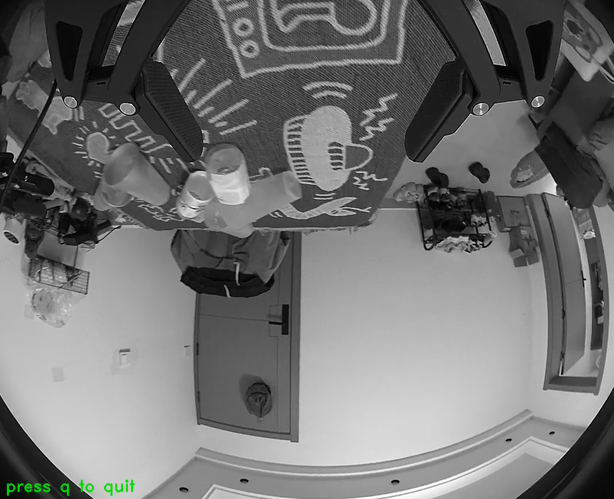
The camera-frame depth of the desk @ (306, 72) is 220 millimeters.
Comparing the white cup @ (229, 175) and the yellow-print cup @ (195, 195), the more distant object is the yellow-print cup.
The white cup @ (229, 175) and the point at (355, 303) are 1614 millimeters apart.
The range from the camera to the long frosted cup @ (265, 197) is 431 millimeters.
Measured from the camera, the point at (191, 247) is 1134 millimeters away.
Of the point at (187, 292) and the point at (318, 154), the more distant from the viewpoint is the point at (187, 292).
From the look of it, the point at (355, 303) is 1784 millimeters from the camera.
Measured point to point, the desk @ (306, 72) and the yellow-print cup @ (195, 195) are 291 millimeters apart.
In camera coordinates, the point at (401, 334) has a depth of 1682 millimeters.
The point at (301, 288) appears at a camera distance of 1851 millimeters.
